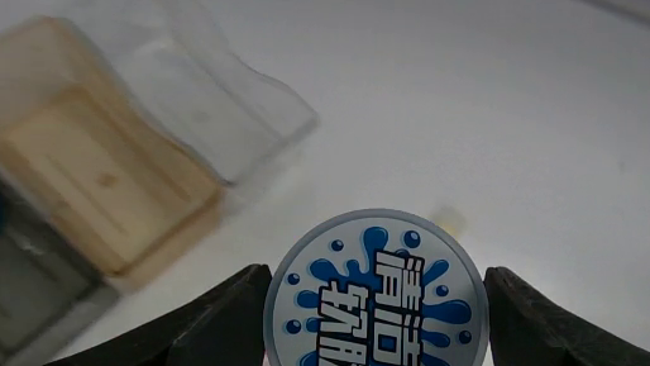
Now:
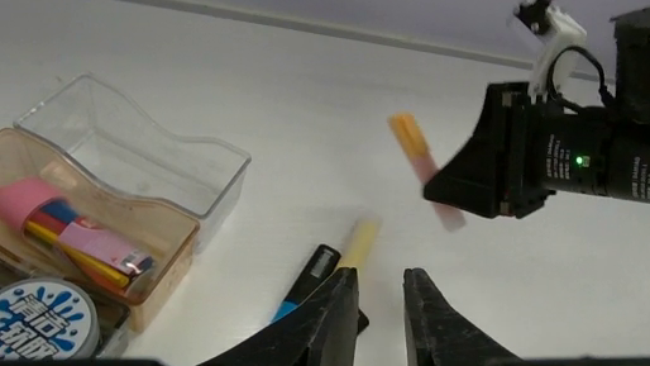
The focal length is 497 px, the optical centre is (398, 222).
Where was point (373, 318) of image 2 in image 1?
hidden
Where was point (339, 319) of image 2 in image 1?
on the gripper
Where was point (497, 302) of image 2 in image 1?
out of view
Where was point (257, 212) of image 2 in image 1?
[318, 178]
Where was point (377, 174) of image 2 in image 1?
[482, 166]
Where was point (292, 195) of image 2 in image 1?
[367, 168]
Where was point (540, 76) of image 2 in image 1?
moved
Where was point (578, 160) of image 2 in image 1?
moved
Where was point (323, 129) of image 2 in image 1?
[434, 93]
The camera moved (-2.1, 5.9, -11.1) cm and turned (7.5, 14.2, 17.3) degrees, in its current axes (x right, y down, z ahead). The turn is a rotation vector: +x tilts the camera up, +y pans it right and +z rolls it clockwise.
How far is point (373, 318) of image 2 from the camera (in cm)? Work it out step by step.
In image 1: hidden, so can't triangulate
Estimated depth ≈ 45.8 cm
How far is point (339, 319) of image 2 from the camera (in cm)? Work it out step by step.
In image 1: it moves with the camera, so can't triangulate
Estimated depth ≈ 11.4 cm
